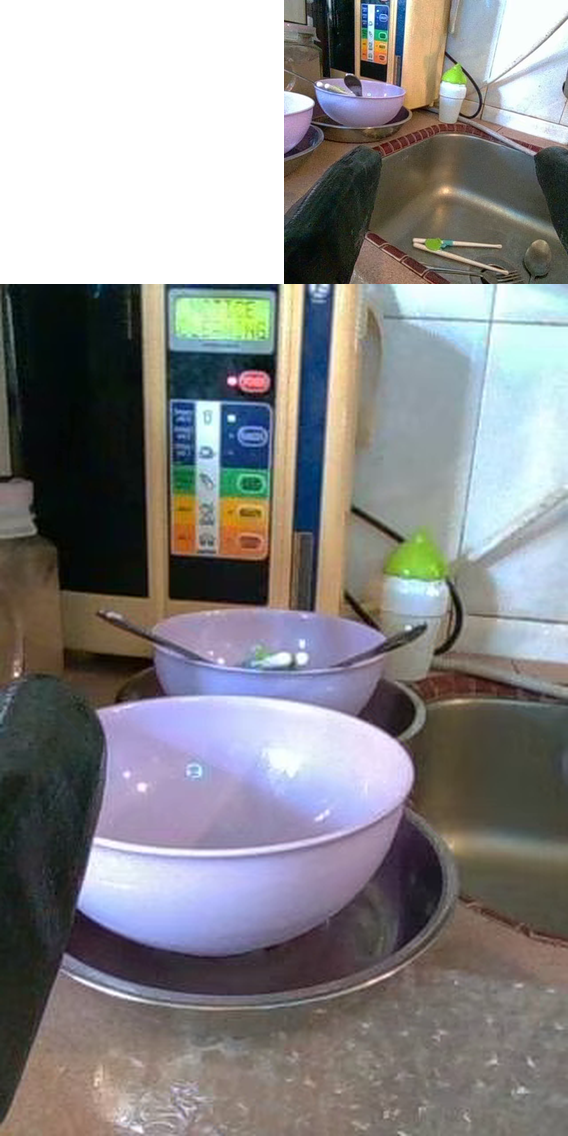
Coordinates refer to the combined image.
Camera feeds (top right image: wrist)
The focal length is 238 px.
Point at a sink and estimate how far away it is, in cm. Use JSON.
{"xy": [458, 184], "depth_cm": 49.0}
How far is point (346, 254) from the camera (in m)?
0.07
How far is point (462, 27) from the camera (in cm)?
52.1
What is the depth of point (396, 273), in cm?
15.9
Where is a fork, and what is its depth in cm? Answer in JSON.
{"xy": [487, 274], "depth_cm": 35.4}
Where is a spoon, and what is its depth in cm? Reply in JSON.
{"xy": [538, 258], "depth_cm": 38.4}
